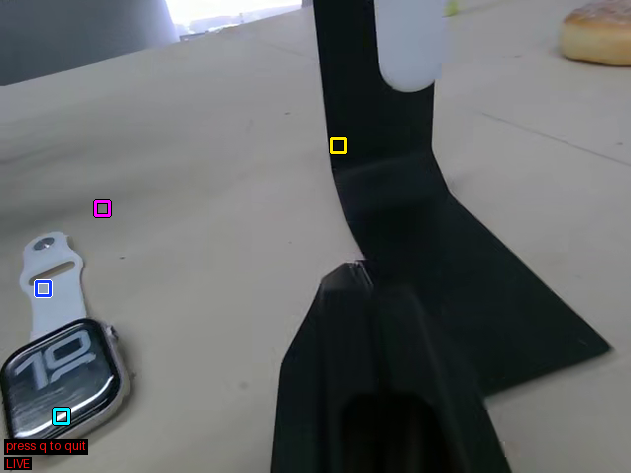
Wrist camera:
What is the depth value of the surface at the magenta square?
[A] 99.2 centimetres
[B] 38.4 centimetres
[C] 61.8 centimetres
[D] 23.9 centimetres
[D] 23.9 centimetres
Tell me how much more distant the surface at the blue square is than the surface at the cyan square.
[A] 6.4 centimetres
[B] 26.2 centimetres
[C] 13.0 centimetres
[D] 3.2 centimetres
[A] 6.4 centimetres
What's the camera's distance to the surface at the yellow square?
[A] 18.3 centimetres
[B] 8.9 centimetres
[A] 18.3 centimetres
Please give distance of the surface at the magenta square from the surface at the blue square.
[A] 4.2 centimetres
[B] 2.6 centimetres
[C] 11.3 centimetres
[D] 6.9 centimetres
[D] 6.9 centimetres
